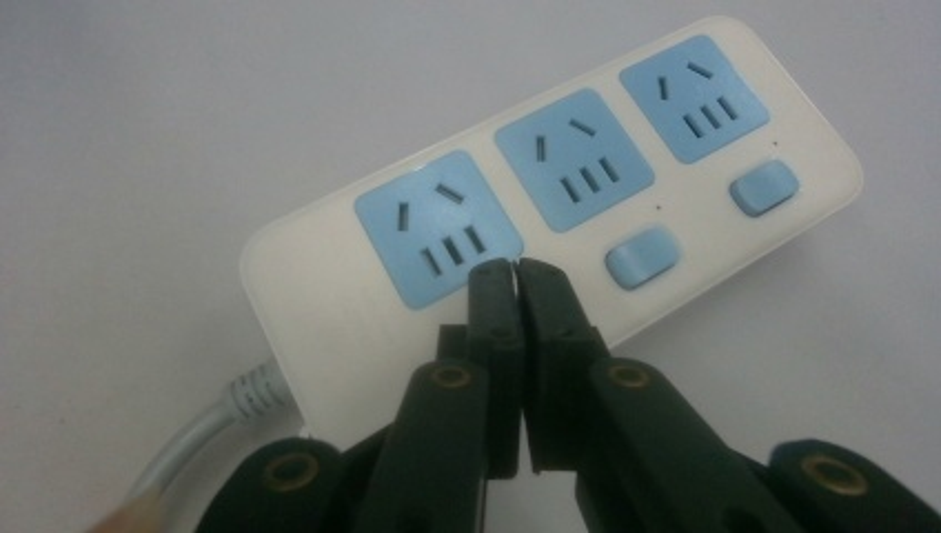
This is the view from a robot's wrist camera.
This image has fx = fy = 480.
(1) Judging by the image, how wide do you think the blue switch at (642, 258) is? Use a full sentence.
Solution: The blue switch at (642, 258) is approximately 1 cm in width.
(2) Can you tell how far the power strip at (655, 172) is from the camera? Use a full sentence.
Solution: The z-distance from the camera to the power strip at (655, 172) is 13 cm.
(3) distance camera the blue switch at (642, 258)
Use a full sentence.
Solution: In camera coordinates, the blue switch at (642, 258) has a depth of 12 cm.
